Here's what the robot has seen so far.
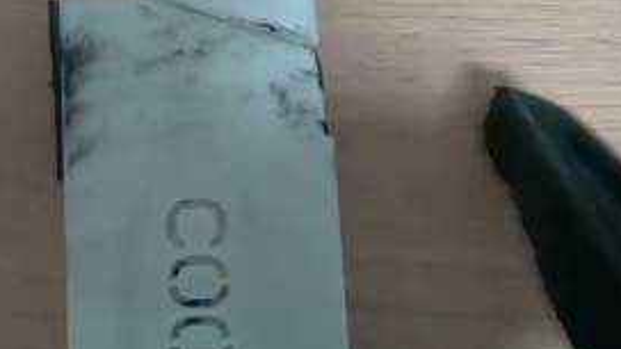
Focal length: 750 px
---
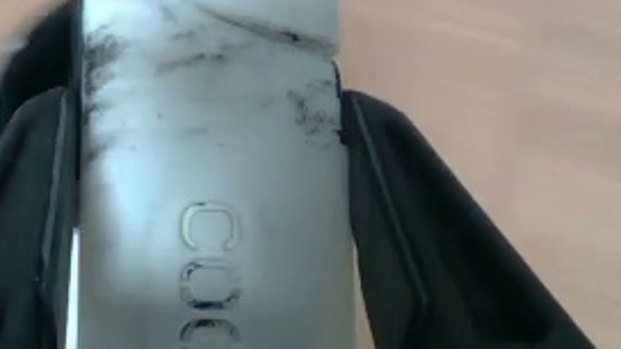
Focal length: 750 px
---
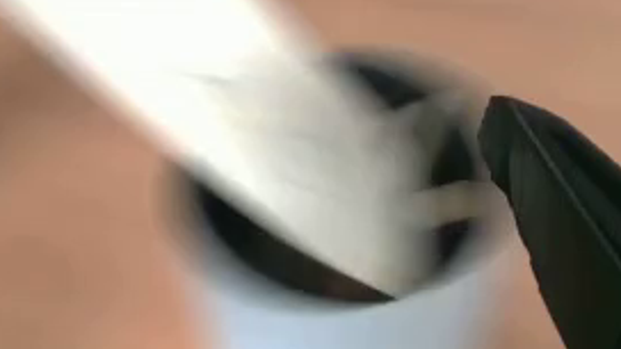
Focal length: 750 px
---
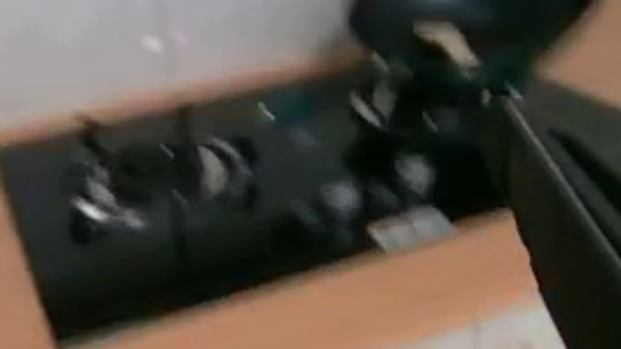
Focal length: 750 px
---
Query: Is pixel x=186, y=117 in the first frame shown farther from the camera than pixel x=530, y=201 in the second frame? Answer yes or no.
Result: No.
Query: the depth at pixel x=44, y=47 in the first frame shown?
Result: 141 millimetres.
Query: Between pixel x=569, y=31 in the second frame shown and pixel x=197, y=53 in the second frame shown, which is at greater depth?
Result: Pixel x=569, y=31 in the second frame shown.
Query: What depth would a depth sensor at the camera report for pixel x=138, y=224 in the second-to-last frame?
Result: 549 millimetres.
